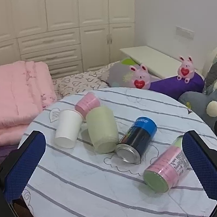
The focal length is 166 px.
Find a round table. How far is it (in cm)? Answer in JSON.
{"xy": [105, 197], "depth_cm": 27.8}
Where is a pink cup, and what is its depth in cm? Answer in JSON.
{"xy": [87, 104], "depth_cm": 49.3}
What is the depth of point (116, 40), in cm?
223.1
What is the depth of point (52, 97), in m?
1.09
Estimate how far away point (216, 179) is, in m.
0.06
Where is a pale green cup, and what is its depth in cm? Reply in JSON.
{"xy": [103, 134], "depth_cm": 37.5}
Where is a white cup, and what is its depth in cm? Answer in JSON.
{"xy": [67, 131], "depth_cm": 38.8}
